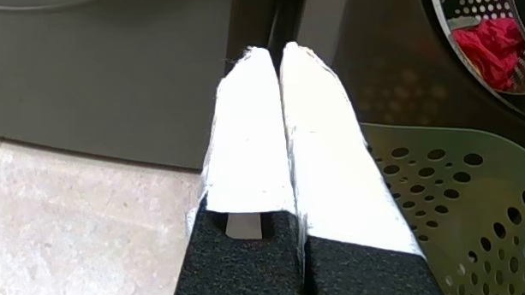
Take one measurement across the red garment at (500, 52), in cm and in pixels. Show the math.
Real size ~ 4.9 cm
Edge pixels: (473, 64), (524, 42)
Size in pixels = sqrt((524 - 473)**2 + (64 - 42)**2) = 56 px
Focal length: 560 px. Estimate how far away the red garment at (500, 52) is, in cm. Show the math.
Distance from the camera = focal length * real size / size in pixels = 560 * 4.9 / 56 = 49.0 cm
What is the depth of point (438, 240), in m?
0.66
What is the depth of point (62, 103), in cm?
74.9
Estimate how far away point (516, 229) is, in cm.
56.1
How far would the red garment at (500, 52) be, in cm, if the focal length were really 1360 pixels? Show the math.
Distance from the camera = focal length * real size / size in pixels = 1360 * 4.9 / 56 = 119.0 cm
